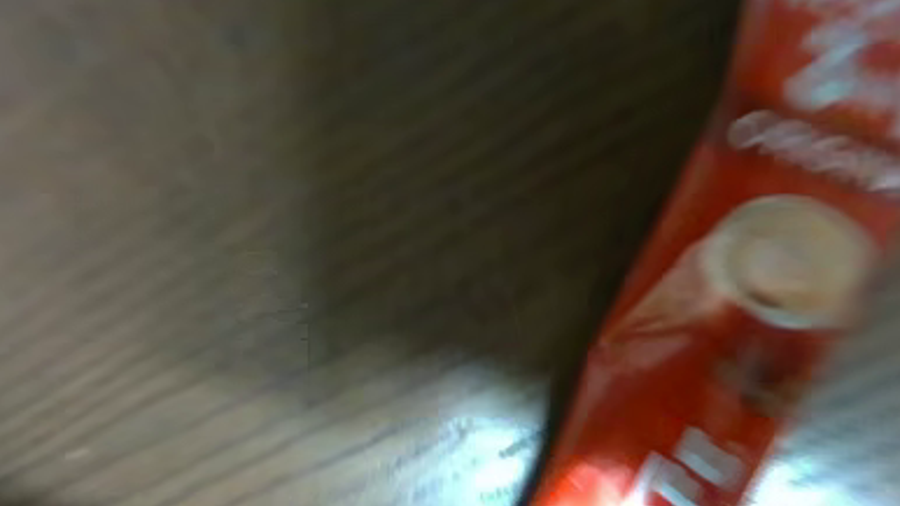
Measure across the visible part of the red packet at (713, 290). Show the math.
Actual span ~ 2.7 cm
Opposite edges: (643, 252), (825, 351)
Span in the image = sqrt((825 - 643)**2 + (351 - 252)**2) = 207 px
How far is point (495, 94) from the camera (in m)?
0.108
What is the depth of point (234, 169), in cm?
11.5
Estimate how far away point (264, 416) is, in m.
0.125
